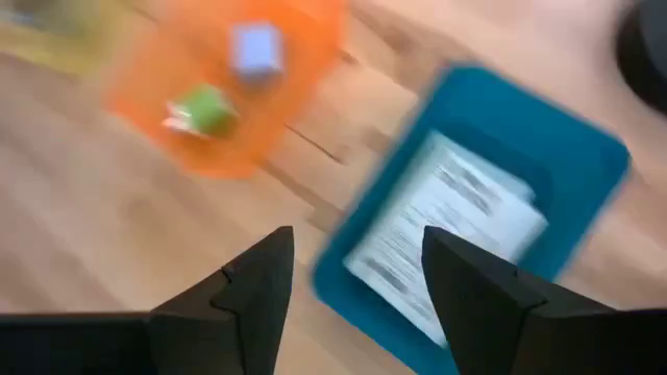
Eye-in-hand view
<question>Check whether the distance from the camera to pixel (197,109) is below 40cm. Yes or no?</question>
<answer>Yes.</answer>
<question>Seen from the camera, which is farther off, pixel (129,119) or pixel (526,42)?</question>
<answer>Pixel (129,119).</answer>
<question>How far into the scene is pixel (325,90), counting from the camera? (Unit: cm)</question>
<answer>29.6cm.</answer>
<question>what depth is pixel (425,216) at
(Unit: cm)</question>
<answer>22.8cm.</answer>
